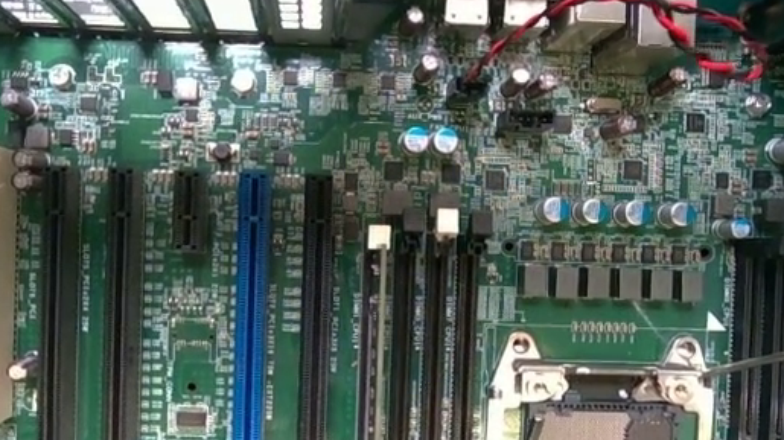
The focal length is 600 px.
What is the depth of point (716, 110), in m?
0.199
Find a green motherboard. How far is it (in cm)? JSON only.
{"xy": [588, 293], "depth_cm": 19.2}
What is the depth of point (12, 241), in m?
0.189
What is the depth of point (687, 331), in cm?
19.9
